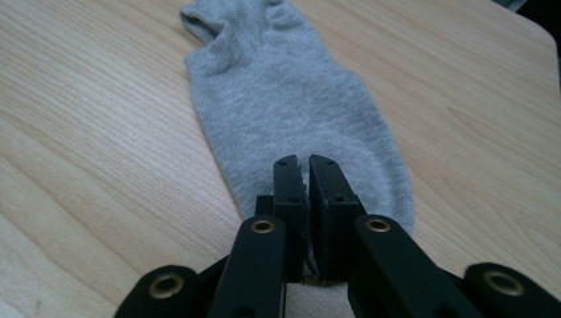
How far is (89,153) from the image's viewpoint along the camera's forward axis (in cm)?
11.2

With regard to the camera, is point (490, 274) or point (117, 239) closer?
point (490, 274)

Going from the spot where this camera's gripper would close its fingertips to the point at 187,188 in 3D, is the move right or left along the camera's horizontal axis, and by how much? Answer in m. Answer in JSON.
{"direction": "left", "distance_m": 0.045}

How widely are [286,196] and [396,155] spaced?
0.072m

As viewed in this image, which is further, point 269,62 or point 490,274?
point 269,62

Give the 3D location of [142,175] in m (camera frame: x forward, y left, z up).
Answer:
(0.112, 0.054, -0.007)

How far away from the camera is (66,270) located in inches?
3.58

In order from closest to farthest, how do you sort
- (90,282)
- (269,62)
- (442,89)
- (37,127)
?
1. (90,282)
2. (37,127)
3. (269,62)
4. (442,89)

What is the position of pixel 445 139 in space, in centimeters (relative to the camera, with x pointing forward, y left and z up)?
(16.1, -9.3, 1.1)

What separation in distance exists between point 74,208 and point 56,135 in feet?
0.107

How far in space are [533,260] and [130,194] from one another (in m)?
0.180

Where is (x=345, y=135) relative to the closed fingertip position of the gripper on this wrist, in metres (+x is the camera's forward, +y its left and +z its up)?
(0.020, -0.022, 0.017)

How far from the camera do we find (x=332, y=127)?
133mm

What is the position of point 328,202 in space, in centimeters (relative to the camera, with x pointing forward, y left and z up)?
(7.4, -1.2, -1.1)

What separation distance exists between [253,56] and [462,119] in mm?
130

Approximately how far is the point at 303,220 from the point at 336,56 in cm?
13.2

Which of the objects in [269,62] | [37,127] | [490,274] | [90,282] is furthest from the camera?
[269,62]

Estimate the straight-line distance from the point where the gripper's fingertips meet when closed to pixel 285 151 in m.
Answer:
0.012

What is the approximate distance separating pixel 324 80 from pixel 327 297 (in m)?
0.102

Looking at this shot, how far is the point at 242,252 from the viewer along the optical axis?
5.9 cm

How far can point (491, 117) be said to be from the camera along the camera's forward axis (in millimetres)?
181

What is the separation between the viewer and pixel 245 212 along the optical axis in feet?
0.351

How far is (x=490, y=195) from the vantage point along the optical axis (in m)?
0.147

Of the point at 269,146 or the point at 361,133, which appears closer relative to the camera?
the point at 269,146

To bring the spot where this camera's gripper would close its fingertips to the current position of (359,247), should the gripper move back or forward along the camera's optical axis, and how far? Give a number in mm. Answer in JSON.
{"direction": "back", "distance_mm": 47}

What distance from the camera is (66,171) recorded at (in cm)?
10.6

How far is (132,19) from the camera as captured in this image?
15.4cm
